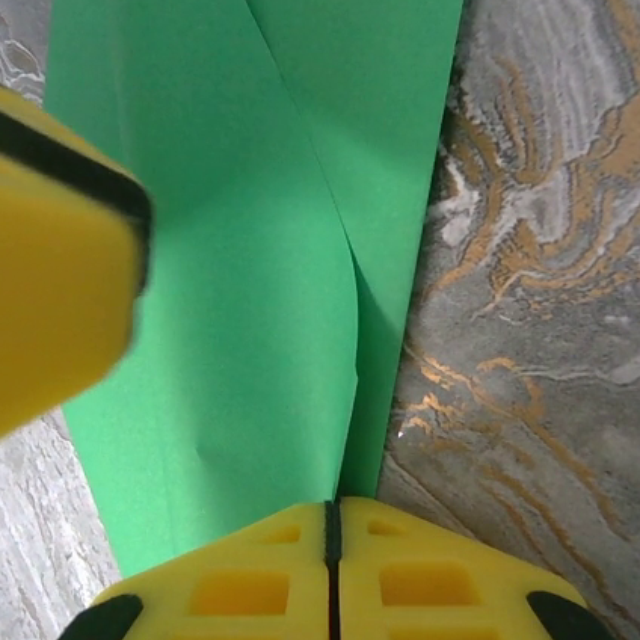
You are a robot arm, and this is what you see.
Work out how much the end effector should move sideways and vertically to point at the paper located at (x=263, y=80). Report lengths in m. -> left 0.011 m and up 0.065 m
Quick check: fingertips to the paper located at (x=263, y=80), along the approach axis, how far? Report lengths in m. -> 0.028 m
